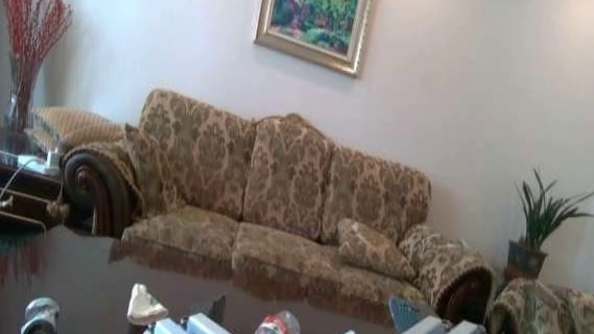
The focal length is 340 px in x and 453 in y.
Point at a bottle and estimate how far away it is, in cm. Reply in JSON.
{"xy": [280, 328], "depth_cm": 86.6}
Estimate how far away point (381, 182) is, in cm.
238.3
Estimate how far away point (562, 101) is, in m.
2.769
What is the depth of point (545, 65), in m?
2.728
